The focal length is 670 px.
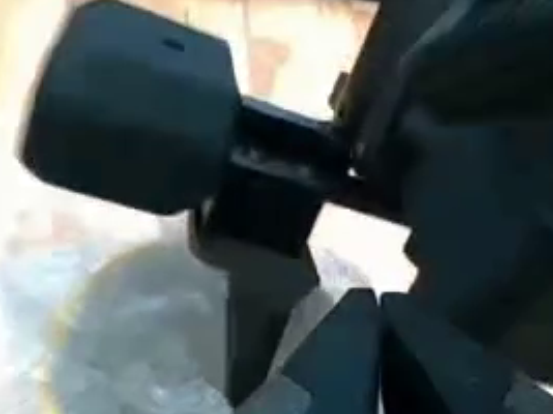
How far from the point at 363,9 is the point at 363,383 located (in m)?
0.50

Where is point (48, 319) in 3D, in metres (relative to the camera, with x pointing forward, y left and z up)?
(0.295, 0.097, -0.048)

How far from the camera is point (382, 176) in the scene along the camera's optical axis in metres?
0.17

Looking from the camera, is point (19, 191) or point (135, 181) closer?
point (135, 181)

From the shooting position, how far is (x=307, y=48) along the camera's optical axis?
1.568 feet

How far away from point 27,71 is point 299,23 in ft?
0.64

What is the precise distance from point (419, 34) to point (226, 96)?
0.148ft

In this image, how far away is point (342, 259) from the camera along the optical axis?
337 millimetres

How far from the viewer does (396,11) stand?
0.15 m

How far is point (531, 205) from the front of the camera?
113 mm

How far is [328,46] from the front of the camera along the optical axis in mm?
486

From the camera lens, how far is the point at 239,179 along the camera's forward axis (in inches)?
6.31

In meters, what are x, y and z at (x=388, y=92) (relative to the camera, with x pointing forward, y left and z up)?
(0.154, -0.026, 0.027)

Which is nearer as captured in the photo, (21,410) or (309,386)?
(309,386)

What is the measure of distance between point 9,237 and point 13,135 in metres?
0.07

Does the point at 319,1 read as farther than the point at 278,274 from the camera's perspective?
Yes

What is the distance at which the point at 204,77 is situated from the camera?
0.474ft

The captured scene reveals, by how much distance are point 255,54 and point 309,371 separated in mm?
404

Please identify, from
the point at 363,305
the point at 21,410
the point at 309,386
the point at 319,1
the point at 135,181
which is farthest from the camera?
the point at 319,1

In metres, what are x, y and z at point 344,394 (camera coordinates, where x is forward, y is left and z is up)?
(0.069, -0.007, -0.019)

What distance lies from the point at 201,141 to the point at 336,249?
21.8 cm

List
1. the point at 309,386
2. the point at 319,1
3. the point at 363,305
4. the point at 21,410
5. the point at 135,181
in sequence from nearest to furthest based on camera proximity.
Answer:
the point at 309,386
the point at 363,305
the point at 135,181
the point at 21,410
the point at 319,1

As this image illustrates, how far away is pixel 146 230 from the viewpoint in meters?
0.34
